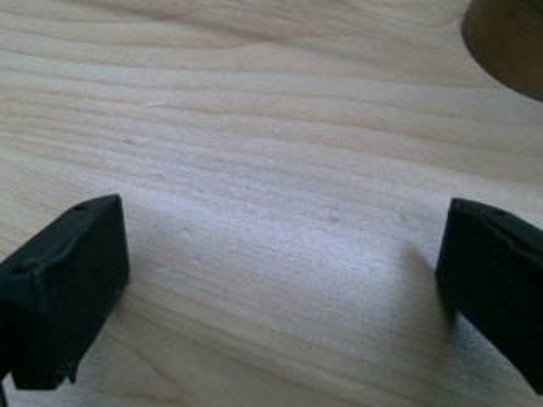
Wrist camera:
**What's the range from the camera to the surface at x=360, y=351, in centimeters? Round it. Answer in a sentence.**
The camera sees the surface at x=360, y=351 at a depth of 9 cm.

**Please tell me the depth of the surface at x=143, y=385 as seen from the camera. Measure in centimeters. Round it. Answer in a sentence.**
The surface at x=143, y=385 appears at a camera distance of 9 cm.

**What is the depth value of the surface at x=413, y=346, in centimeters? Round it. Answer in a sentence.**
The z-distance from the camera to the surface at x=413, y=346 is 9 cm.

